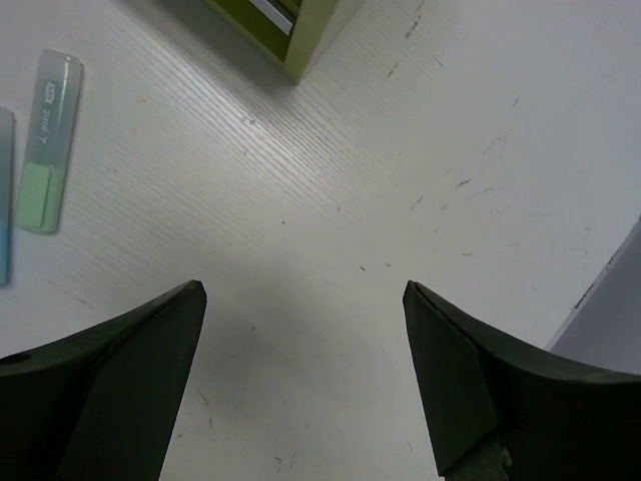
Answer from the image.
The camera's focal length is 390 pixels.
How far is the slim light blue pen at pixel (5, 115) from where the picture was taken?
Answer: Approximately 254 mm
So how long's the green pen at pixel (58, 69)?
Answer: Approximately 118 mm
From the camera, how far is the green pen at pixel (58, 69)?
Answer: Approximately 252 mm
